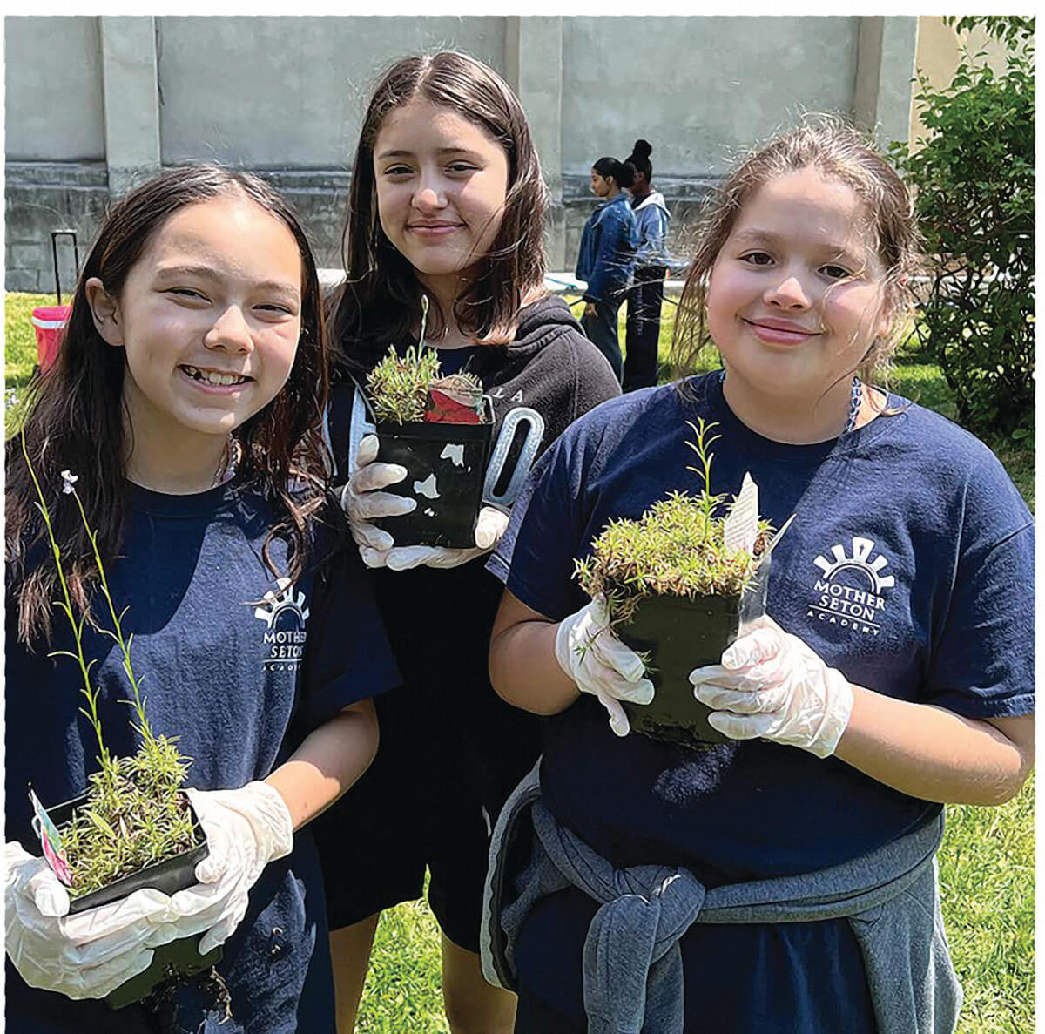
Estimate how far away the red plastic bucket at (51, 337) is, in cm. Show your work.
Edges: (63, 304), (42, 371)
True size ≈ 35.9 cm
Size in the image = √((63 − 42)² + (371 − 304)²) = 70 px
Focal length ≈ 1150 px
Depth = focal length × true size ÷ size in the image = 1150 × 35.9 ÷ 70 = 589.8 cm
